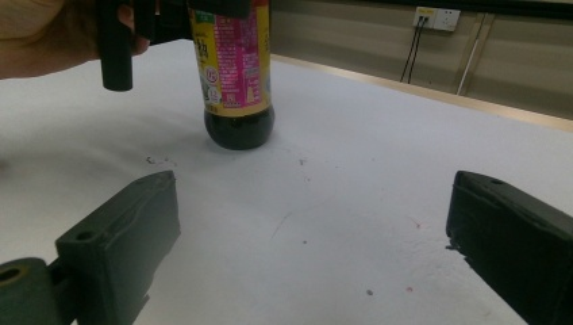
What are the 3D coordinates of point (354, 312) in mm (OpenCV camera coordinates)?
(34, 74, 145)

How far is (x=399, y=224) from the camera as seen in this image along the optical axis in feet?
0.636

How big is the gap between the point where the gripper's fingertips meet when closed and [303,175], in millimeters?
125

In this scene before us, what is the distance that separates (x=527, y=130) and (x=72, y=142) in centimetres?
45.9

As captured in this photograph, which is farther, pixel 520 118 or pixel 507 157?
pixel 520 118

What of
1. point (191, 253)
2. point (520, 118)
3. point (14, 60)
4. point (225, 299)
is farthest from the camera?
point (520, 118)

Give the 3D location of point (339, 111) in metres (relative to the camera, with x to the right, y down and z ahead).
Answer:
(0.063, -0.059, 0.338)

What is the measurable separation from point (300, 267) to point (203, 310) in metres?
0.055

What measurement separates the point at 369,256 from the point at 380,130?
0.165 m

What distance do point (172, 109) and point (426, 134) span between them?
27.8 centimetres

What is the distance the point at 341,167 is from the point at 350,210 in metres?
0.052

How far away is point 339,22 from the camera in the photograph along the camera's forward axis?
144.4 centimetres

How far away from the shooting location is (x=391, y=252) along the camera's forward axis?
0.574 ft

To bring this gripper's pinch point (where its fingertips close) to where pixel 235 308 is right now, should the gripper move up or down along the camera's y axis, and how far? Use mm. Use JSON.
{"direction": "down", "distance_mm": 64}

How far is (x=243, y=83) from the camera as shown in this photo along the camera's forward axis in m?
0.230

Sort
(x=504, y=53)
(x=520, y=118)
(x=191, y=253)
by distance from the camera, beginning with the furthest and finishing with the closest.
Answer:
(x=504, y=53)
(x=520, y=118)
(x=191, y=253)

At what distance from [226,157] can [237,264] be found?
0.368 ft

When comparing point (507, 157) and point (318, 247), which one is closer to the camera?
point (318, 247)

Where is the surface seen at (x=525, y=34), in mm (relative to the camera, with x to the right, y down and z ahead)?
(918, -492, 1115)

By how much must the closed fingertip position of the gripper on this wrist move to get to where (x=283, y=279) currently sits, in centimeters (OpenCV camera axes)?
(-1.0, 5.5, 4.7)

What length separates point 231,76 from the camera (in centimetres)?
22.5

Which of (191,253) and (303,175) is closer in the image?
(191,253)

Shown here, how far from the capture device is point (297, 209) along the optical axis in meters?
0.204

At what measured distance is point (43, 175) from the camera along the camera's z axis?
0.758ft

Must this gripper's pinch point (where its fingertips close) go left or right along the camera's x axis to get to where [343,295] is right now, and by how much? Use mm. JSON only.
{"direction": "right", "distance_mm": 21}

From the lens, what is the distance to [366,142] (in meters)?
0.281

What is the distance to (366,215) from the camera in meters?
0.200
